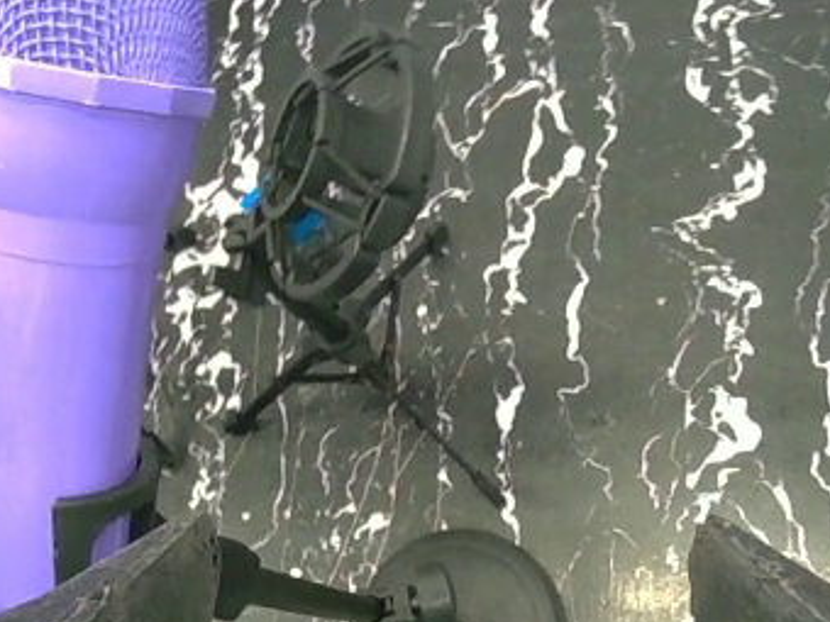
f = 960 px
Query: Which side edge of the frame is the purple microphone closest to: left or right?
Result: left
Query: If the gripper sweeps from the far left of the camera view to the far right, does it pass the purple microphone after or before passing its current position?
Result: before
